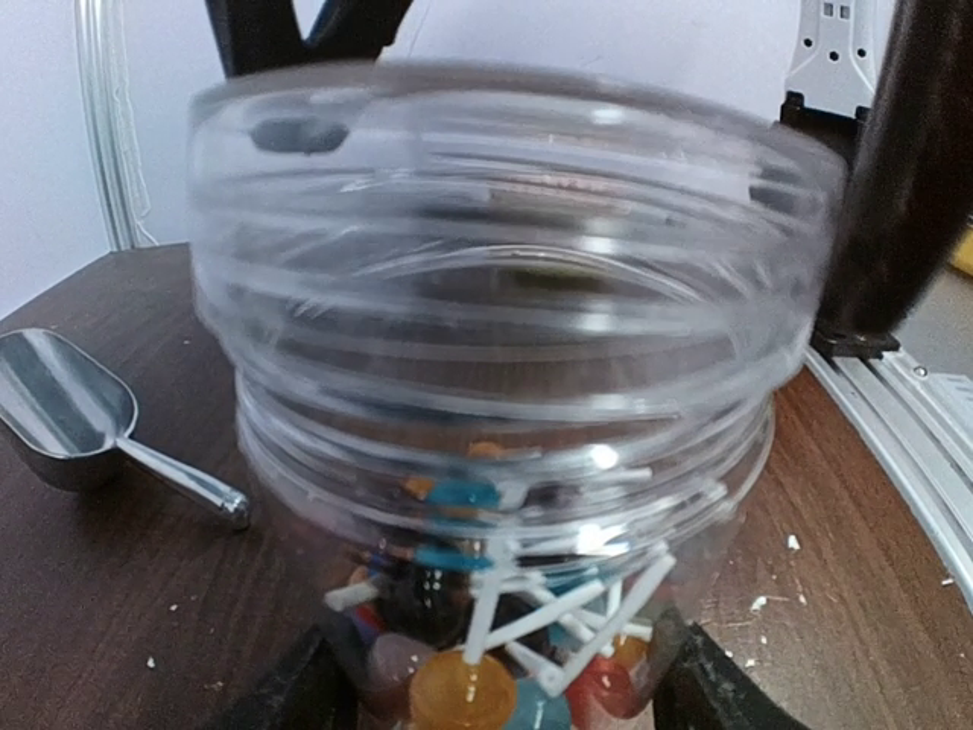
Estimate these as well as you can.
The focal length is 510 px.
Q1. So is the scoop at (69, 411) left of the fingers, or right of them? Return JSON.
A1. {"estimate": "left"}

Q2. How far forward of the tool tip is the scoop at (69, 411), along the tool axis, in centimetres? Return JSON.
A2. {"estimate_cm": 9.2}

